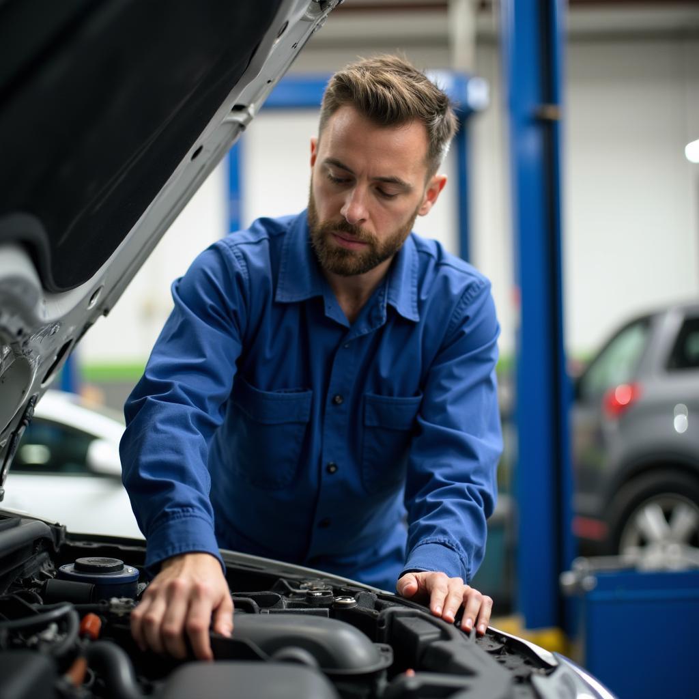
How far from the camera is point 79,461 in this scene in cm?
359

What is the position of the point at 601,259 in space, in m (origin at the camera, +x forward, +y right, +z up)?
(8.91, 2.76, 0.99)

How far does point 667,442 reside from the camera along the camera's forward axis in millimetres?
4035

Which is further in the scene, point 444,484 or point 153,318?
point 153,318

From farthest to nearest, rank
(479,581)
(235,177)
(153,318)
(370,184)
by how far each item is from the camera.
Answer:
(153,318), (235,177), (479,581), (370,184)

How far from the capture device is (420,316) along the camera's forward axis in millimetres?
1666

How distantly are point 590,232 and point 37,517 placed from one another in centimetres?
823

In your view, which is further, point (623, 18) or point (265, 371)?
point (623, 18)

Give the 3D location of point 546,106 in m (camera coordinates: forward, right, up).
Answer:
(3.54, 0.86, 1.06)

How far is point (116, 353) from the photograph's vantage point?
27.9ft

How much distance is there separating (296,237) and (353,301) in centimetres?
18

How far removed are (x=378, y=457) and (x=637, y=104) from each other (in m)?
8.50

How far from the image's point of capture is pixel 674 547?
400 cm

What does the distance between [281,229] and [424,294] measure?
0.34m

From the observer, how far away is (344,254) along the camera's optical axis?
152 centimetres

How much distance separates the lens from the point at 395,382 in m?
1.65

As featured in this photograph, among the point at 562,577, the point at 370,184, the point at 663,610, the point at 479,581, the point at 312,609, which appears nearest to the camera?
the point at 312,609

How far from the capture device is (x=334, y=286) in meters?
1.69

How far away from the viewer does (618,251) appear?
8.91 m

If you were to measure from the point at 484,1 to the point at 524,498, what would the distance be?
6.35 metres

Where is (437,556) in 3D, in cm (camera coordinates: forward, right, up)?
(134, 15, -34)

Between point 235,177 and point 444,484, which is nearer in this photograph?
point 444,484

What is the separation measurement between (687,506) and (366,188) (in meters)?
3.24
